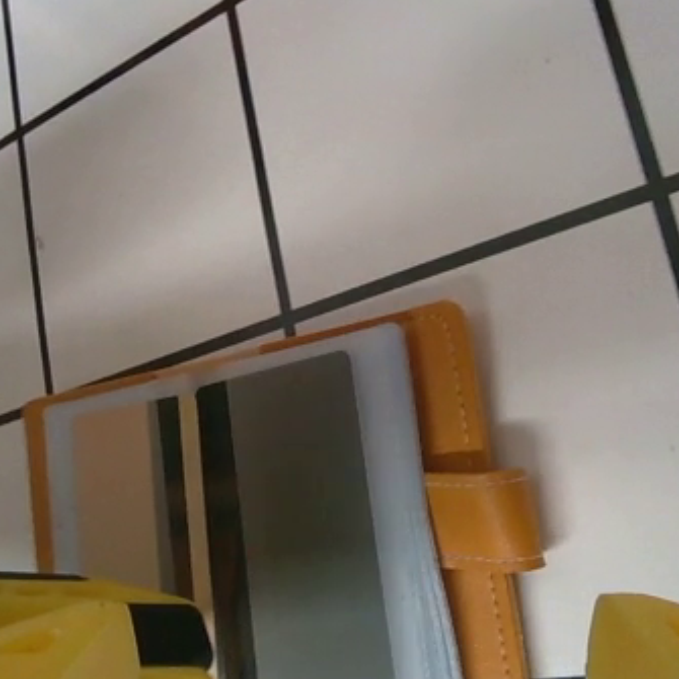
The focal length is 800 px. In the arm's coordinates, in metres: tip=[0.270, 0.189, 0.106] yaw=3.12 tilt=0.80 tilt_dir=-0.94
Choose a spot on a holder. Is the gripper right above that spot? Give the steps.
Holder: pixel (487, 521)
Going straight down, the gripper lands at: (594, 552)
Offset right in the picture ~ -0.019 m
Offset up in the picture ~ 0.007 m
Picture right, in the arm's axes = (cos(yaw), sin(yaw)) = (cos(3.12), sin(3.12)) = (-1.000, 0.022)
Picture up, in the arm's axes = (-sin(yaw), cos(yaw)) = (-0.022, -1.000)
Move = offset right * picture right + offset up * picture up = -0.019 * (-1.000, 0.022) + 0.007 * (-0.022, -1.000) = (0.019, -0.007) m
Target = tip + move = (0.270, 0.189) + (0.019, -0.007) = (0.289, 0.182) m
Length of the move = sqrt(0.019**2 + (-0.007)**2) = 0.02025 m
Lined up (within 0.02 m)? 0.02025 >= 0.02, so no
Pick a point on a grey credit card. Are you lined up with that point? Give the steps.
Grey credit card: pixel (307, 542)
Going straight down, the gripper lands at: (594, 552)
Offset right in the picture ~ -0.065 m
Offset up in the picture ~ 0.001 m
Picture right, in the arm's axes = (cos(yaw), sin(yaw)) = (cos(3.12), sin(3.12)) = (-1.000, 0.022)
Picture up, in the arm's axes = (-sin(yaw), cos(yaw)) = (-0.022, -1.000)
Move = offset right * picture right + offset up * picture up = -0.065 * (-1.000, 0.022) + 0.001 * (-0.022, -1.000) = (0.065, -0.002) m
Target = tip + move = (0.270, 0.189) + (0.065, -0.002) = (0.335, 0.187) m
Length of the move = sqrt(0.065**2 + (-0.002)**2) = 0.065 m
Lined up (within 0.02 m)? 0.065 >= 0.02, so no
